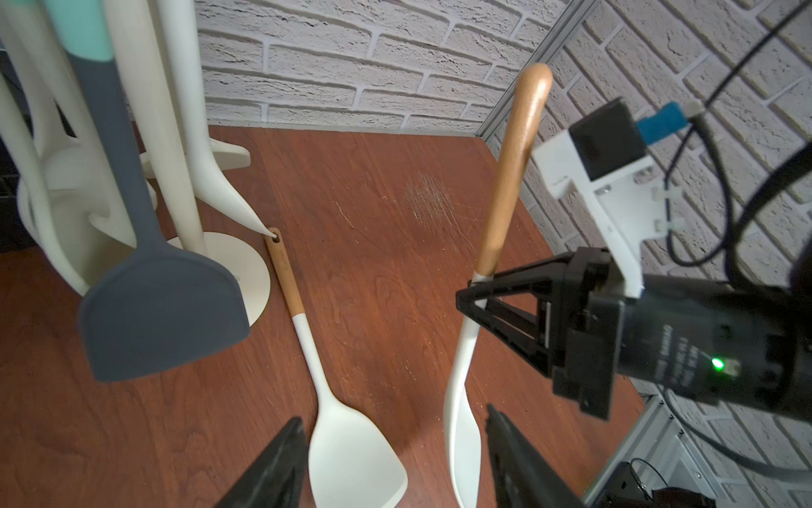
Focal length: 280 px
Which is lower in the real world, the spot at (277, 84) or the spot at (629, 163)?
The spot at (277, 84)
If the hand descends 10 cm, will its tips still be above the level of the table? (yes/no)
Yes
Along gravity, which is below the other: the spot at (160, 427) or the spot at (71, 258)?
The spot at (160, 427)
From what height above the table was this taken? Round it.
38 cm
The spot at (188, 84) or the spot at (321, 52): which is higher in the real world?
The spot at (188, 84)
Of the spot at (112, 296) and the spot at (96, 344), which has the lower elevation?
The spot at (96, 344)
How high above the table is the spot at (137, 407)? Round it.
0 cm
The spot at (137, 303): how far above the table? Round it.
16 cm
